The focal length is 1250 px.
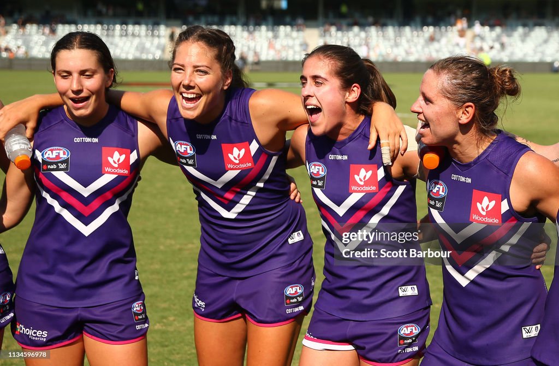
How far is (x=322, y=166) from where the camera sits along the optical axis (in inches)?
267

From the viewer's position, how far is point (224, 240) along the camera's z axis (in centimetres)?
733

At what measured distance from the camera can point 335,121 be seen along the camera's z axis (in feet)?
21.7

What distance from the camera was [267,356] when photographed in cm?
717

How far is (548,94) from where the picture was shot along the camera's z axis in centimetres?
5228

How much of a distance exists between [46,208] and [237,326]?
1393 millimetres

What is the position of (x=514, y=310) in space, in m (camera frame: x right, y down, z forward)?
(1.08, 0.58, 5.75)

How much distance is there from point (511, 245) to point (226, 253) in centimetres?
212

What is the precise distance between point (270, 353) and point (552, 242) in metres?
2.01

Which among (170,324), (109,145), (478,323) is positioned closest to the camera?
(478,323)

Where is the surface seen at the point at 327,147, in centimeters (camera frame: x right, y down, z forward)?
(26, -19, 681)

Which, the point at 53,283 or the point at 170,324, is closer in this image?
the point at 53,283

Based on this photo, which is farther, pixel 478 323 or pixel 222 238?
pixel 222 238

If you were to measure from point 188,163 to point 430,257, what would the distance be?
1511 millimetres

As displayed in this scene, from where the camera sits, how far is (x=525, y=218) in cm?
563

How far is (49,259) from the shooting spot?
6883 millimetres

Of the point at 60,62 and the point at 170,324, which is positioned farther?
the point at 170,324

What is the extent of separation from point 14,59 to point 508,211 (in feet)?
252

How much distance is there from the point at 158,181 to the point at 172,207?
372 centimetres

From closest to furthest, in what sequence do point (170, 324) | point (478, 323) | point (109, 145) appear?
point (478, 323) → point (109, 145) → point (170, 324)

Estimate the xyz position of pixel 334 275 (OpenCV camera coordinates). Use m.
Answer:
(0.30, 0.50, 6.81)

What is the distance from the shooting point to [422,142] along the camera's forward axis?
6.25 meters

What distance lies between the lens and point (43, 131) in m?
7.08
